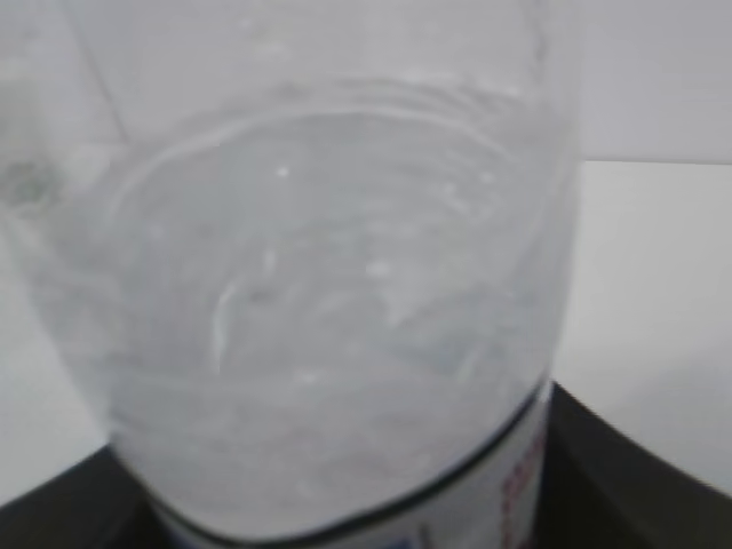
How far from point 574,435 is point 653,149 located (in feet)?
1.002

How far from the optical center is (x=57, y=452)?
0.229 meters

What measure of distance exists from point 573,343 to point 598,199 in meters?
0.117

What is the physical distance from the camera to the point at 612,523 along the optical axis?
72 mm

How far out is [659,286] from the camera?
0.249 meters

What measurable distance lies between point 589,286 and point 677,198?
90 mm

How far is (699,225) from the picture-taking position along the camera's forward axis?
0.917ft

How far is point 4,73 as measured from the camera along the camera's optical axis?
0.403m

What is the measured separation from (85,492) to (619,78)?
1.098ft

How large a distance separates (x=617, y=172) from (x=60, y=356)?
32.2 cm

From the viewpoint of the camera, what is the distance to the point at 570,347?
229 millimetres

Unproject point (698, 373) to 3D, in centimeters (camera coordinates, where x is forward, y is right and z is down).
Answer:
(20.7, 12.1, 4.4)

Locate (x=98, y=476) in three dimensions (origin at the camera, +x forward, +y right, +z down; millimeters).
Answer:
(73, -35, 29)

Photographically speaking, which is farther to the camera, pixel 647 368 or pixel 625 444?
pixel 647 368

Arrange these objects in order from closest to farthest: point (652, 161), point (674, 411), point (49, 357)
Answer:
point (674, 411) → point (49, 357) → point (652, 161)

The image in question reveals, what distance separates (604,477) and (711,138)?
0.310 meters

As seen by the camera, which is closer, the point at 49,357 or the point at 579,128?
the point at 49,357

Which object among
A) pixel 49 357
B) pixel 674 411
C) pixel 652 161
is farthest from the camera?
pixel 652 161

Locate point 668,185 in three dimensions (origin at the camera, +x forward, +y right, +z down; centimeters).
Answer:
(31.3, 16.6, -3.8)

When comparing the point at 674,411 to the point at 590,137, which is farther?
the point at 590,137

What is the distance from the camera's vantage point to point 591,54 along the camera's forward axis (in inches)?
12.62

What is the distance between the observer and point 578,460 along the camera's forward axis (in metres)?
0.080

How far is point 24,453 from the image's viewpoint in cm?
23.1
